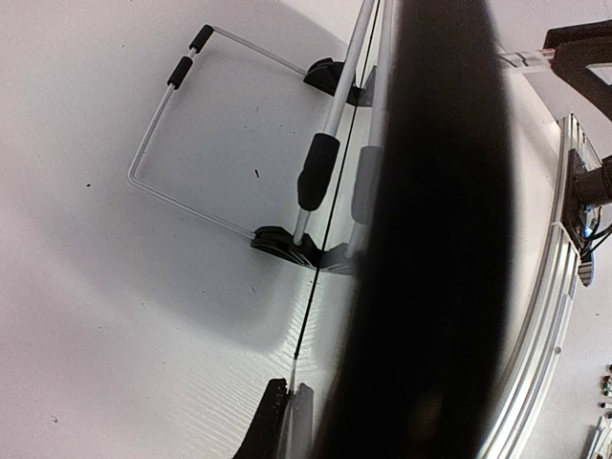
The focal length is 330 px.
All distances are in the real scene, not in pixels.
How far is the spot at pixel [199, 251] from the spot at pixel [348, 285]?
Just about 110 millimeters.

distance from camera to the spot at pixel [348, 285]?
It's roughly 237 millimeters from the lens.

Please tell me the depth of the spot at pixel [215, 422] as seen from the camera.
Roughly 190 millimeters from the viewpoint.

